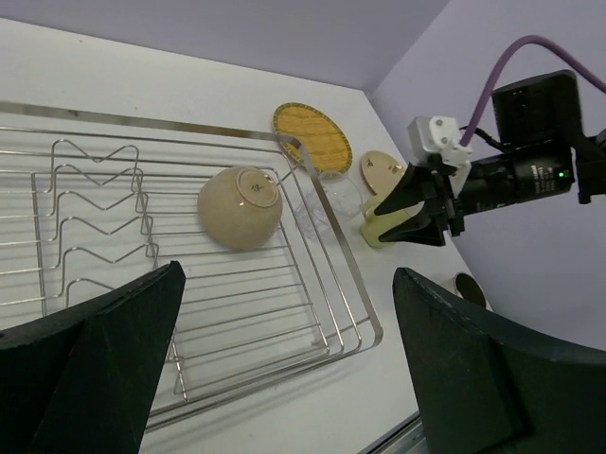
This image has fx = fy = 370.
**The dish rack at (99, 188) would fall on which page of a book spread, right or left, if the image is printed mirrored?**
right

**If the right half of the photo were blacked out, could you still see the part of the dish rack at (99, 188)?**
yes

